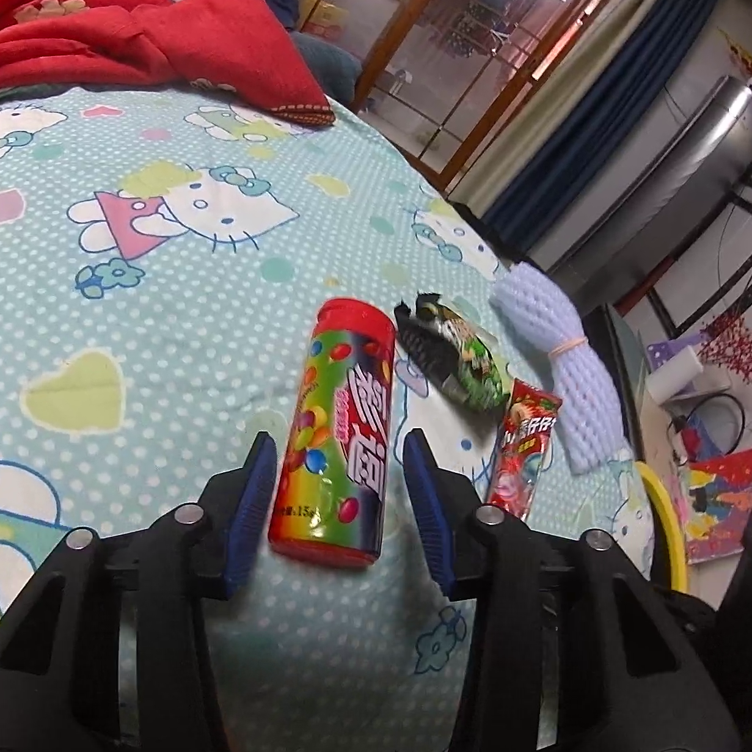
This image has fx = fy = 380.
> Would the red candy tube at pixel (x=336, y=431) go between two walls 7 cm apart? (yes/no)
yes
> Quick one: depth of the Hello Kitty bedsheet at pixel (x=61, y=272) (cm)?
11.7 cm
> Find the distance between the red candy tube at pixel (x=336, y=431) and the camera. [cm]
10.8 cm
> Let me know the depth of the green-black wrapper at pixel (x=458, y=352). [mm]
164 mm
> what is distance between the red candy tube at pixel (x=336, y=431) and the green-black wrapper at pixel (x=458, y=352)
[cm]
8.2 cm
